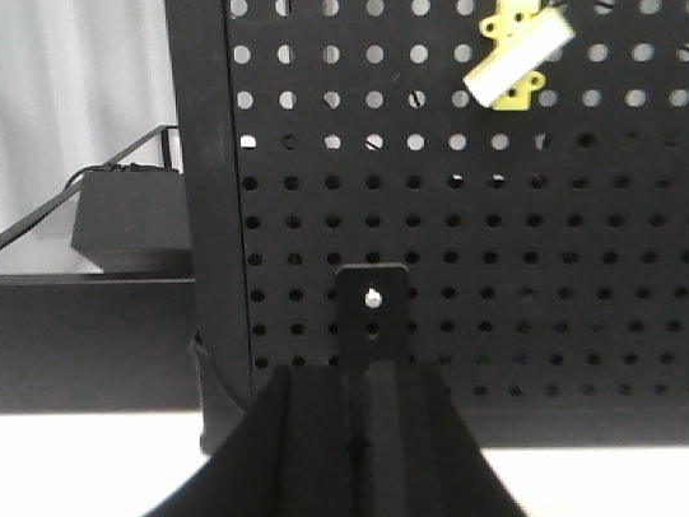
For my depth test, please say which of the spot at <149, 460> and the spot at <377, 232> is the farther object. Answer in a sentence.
I'd go with the spot at <149, 460>.

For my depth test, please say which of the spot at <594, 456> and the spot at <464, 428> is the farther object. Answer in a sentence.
I'd go with the spot at <594, 456>.

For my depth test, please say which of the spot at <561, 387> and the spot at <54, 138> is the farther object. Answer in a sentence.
I'd go with the spot at <54, 138>.

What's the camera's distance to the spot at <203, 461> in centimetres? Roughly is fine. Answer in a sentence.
The depth is 29 cm.

